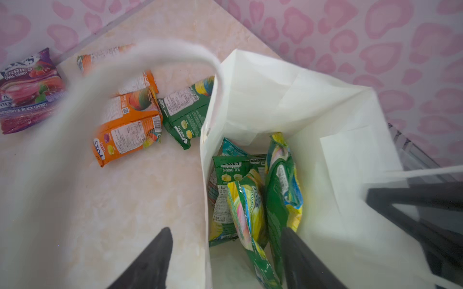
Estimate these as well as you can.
> To get the paper bag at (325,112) straight ahead of the gripper, up or down in its camera view?
Up.
> Tell me the sideways distance I'd have to cover to line up with the green packet at (184,105). Roughly is fine.
9 centimetres to the left.
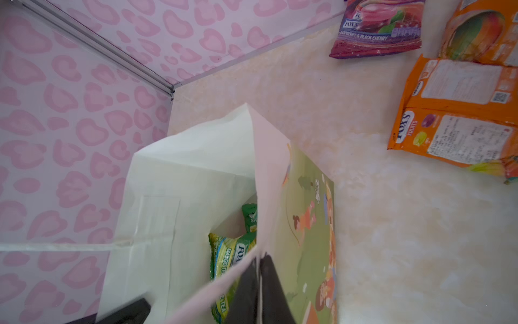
> Tell me the sideways distance I'd have to cover to line up with the green packet at (229,250). Roughly is fine.
3 centimetres to the left.
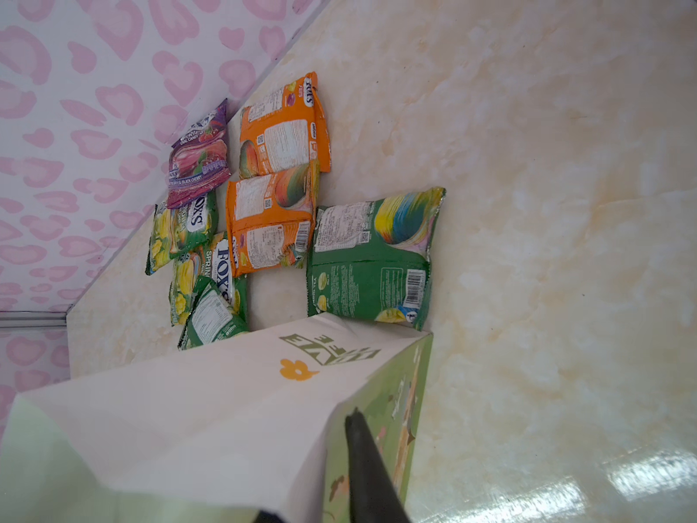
> Tell me the sideways distance I'd have to cover to line up with the dark green packet at (368,275). Roughly is fine.
4 centimetres to the right.
